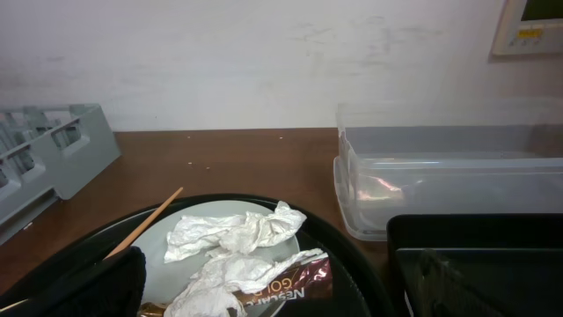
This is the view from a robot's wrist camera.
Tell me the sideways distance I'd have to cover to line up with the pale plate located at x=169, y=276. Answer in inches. Something like 4.5 in to the left.
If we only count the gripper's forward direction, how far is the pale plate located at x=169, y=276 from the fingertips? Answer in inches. Looks like 5.7 in.
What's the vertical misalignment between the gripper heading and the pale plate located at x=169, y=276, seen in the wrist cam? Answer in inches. About 6.4 in down.
